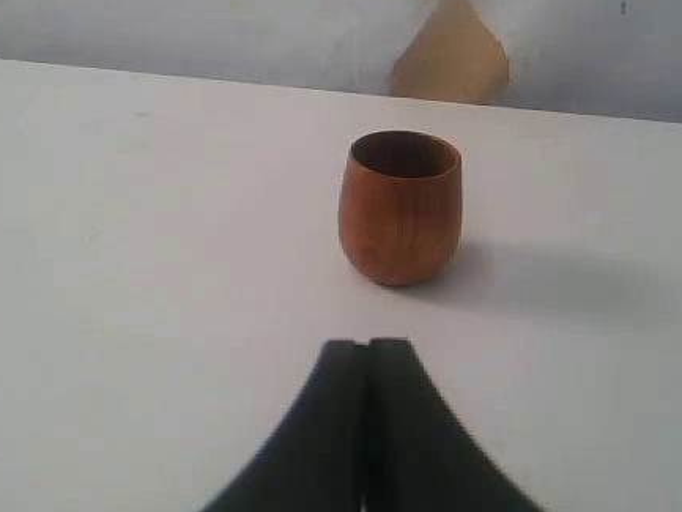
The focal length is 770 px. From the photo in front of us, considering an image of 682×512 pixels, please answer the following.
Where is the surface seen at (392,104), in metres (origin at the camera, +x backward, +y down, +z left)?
(-0.720, -0.143, -0.049)

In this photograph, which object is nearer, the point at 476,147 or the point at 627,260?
the point at 627,260

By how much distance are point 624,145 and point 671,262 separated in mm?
190

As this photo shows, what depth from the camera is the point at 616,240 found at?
0.52m

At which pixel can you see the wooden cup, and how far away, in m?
[399, 208], 0.422 m

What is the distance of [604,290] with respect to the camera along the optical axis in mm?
472

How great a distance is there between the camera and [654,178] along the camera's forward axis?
0.61 meters

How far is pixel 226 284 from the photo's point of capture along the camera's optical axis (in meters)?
0.46

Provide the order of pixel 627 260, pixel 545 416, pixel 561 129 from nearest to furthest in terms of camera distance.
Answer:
pixel 545 416, pixel 627 260, pixel 561 129

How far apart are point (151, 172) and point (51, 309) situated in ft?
0.56

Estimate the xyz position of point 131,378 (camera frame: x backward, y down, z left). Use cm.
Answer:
(-38.9, 5.9, 10.2)

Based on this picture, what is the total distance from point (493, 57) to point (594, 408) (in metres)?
0.42

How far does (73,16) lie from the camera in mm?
747

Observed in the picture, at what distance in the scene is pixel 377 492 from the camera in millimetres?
100

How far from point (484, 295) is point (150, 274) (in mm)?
198

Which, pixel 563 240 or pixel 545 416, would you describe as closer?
pixel 545 416

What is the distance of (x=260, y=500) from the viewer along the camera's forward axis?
76mm

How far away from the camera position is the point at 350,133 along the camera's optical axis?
2.154 feet
